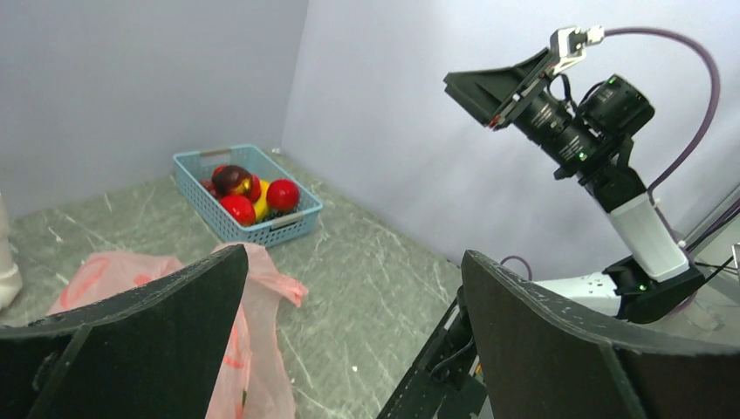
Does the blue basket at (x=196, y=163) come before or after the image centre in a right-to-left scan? After.
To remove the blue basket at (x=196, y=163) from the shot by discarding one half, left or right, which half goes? Left.
